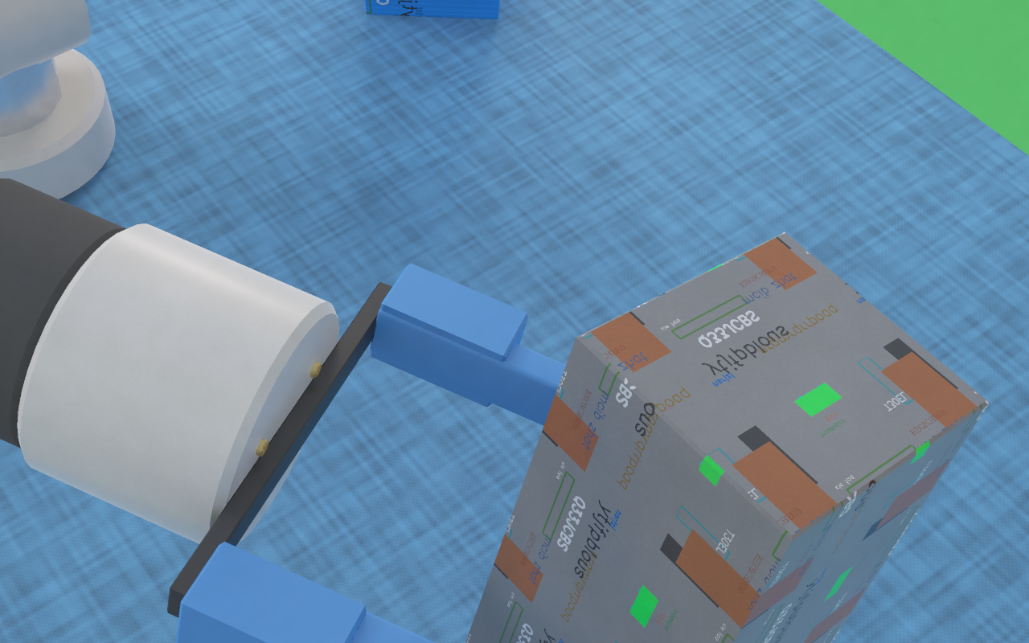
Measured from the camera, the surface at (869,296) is 732 mm away.
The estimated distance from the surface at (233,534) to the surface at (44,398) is 62 mm.
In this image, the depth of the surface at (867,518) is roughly 363 mm.
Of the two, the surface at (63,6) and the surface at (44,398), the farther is the surface at (63,6).
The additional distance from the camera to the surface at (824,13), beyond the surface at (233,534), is 458 mm.
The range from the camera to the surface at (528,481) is 391 mm.
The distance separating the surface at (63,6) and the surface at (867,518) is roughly 490 mm.
